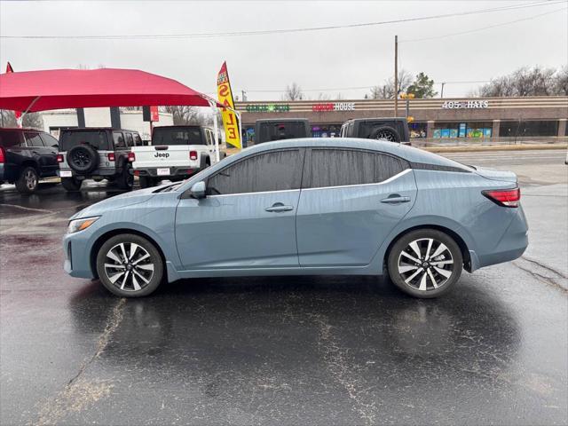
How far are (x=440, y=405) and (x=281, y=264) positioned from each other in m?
1.99

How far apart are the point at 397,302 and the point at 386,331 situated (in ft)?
2.20

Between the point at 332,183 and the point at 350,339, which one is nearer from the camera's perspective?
the point at 350,339

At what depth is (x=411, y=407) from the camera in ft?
8.63

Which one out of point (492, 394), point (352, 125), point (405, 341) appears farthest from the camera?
point (352, 125)

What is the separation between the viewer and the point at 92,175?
1213 cm

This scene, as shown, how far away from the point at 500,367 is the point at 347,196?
6.32 feet

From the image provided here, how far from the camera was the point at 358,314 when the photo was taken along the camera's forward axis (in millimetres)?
3992

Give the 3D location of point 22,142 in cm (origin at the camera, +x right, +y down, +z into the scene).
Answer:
(-779, -210, 1249)

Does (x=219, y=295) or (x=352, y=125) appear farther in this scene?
(x=352, y=125)

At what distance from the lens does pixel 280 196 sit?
13.7 feet

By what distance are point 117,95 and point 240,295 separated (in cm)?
1229

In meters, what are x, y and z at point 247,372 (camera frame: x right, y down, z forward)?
(-0.27, 1.16, 3.05)

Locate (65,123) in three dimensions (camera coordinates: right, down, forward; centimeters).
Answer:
(-2292, -934, 4394)

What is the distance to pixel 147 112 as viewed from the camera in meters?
21.5

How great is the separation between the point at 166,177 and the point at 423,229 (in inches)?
384

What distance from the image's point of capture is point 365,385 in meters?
2.88

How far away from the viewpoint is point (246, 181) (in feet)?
14.0

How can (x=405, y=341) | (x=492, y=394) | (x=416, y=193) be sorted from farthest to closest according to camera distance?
1. (x=416, y=193)
2. (x=405, y=341)
3. (x=492, y=394)

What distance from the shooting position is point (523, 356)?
3223 millimetres

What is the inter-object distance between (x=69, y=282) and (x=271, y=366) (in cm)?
315

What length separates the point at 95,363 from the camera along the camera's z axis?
10.6 feet

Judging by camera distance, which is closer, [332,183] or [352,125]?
[332,183]
